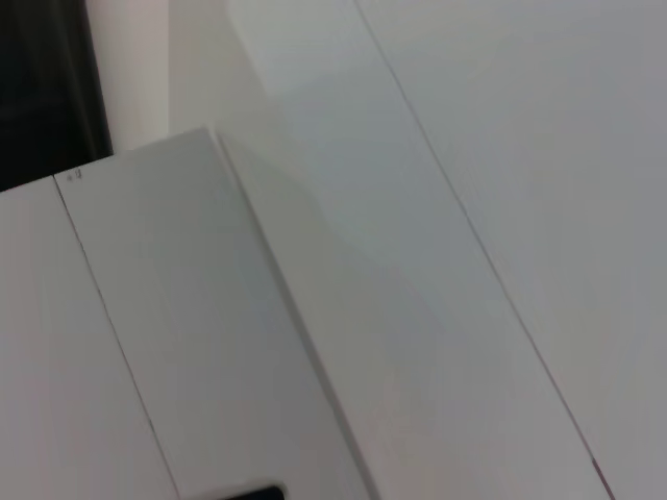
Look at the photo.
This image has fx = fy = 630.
What distance is there between the point at (522, 94) and the point at (196, 125), in millimetres? Digits only. -> 1159
What distance is there between the point at (401, 242) and the point at (603, 353), in millimetres? Digits only. -> 310
What distance is there between the point at (26, 256) and the point at (48, 411), in millimetres? Digits only. -> 319
Does the point at (26, 256) or the point at (603, 353) sit farther from the camera? -> point at (26, 256)
